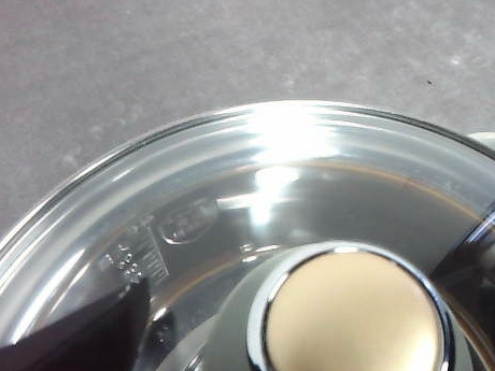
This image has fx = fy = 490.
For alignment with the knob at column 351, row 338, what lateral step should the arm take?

right by 0.8 centimetres

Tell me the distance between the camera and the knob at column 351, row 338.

10.6 centimetres

